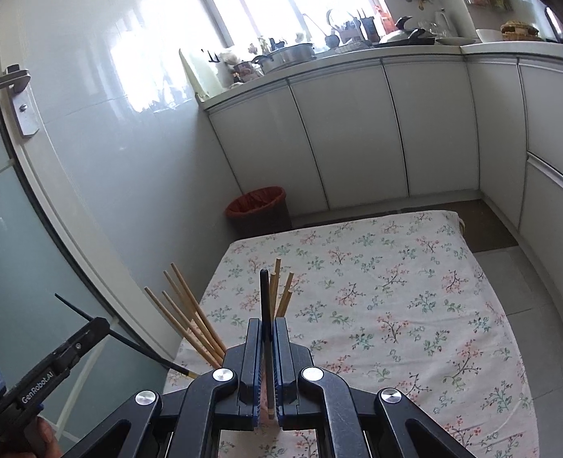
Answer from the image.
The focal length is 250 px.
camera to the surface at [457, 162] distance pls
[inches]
36.6
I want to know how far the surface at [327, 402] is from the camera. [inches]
2.3
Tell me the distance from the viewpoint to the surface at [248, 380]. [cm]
7.2
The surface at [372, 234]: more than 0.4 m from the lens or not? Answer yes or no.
yes
